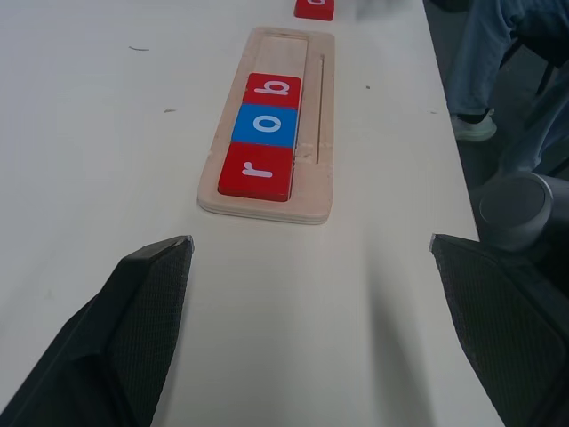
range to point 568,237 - 31.1 centimeters.
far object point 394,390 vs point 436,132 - Point 436,132.
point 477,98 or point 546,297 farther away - Point 477,98.
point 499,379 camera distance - 7.3 centimeters.
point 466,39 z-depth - 95.7 centimeters.
